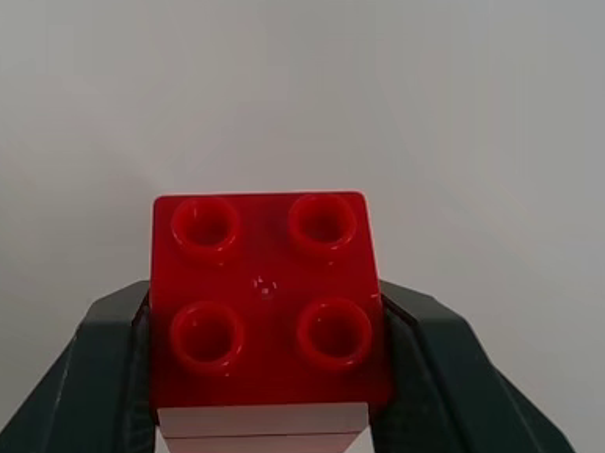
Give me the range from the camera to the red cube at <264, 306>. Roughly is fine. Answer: 8 cm
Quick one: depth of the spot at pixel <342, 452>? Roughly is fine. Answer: 10 cm
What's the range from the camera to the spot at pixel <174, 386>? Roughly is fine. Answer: 8 cm
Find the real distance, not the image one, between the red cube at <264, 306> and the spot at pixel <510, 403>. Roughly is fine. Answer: 3 cm
